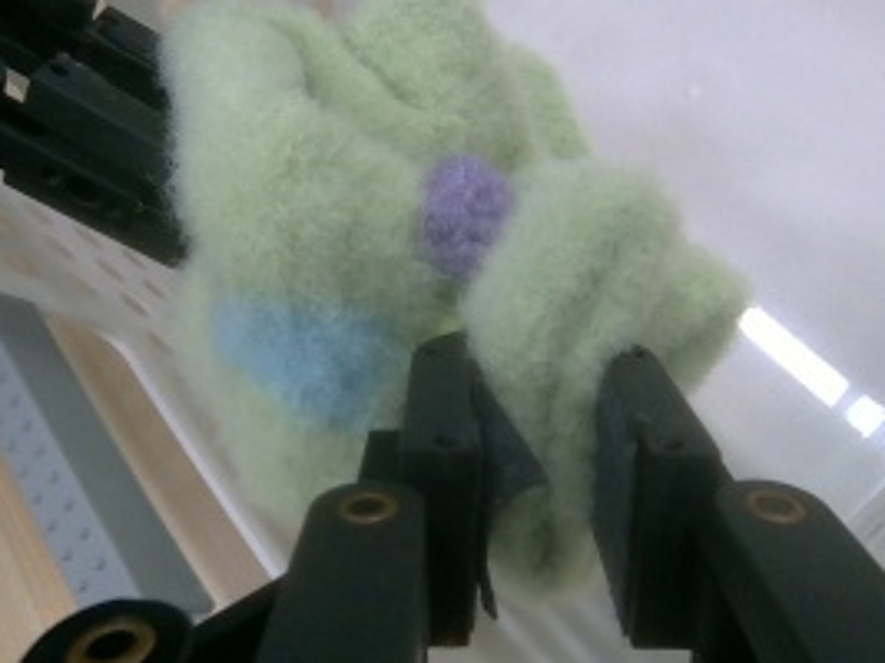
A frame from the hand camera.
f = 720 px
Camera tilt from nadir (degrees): 29
